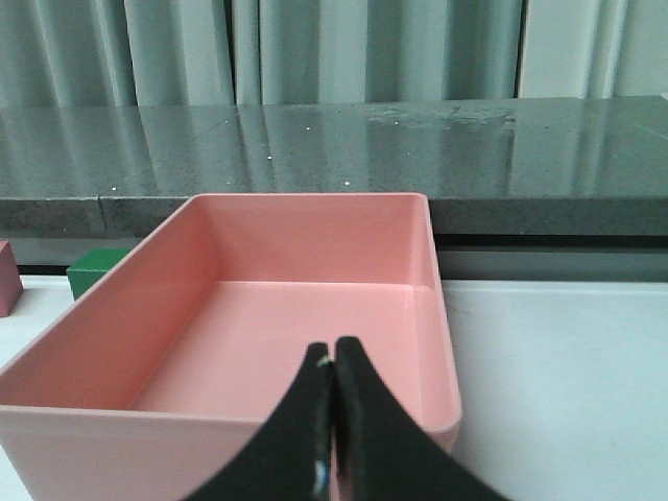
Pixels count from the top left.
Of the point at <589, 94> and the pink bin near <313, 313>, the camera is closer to the pink bin near <313, 313>.
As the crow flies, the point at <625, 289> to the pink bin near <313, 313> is 314mm.
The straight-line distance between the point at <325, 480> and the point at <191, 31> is 1118mm.
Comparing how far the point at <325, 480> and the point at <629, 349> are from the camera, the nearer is the point at <325, 480>.
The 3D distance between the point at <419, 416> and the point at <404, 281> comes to 191mm.
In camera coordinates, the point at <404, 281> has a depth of 533mm.
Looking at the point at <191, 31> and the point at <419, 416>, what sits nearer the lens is the point at <419, 416>.
